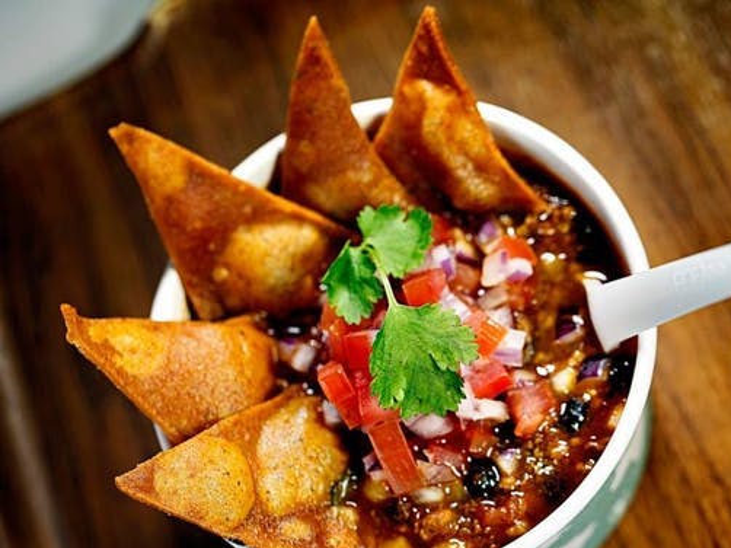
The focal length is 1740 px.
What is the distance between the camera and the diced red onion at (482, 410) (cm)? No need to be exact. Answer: 40 centimetres
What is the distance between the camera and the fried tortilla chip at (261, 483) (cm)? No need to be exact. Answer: 39 centimetres
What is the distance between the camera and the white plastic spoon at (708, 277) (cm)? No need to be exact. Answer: 38 centimetres
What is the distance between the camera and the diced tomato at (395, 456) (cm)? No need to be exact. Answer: 40 centimetres
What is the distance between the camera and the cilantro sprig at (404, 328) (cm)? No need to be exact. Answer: 39 centimetres
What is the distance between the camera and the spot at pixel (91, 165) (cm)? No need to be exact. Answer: 51 centimetres
